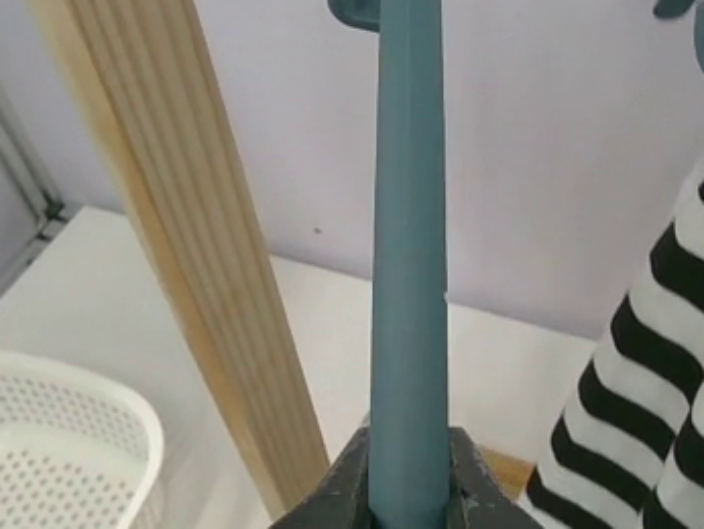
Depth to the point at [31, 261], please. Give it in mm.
882 millimeters

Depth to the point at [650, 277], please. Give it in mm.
293 millimeters

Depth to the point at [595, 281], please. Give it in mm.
658 millimeters

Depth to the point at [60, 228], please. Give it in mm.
912 millimeters

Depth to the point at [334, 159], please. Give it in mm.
693 millimeters

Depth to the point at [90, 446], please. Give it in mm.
670 millimeters

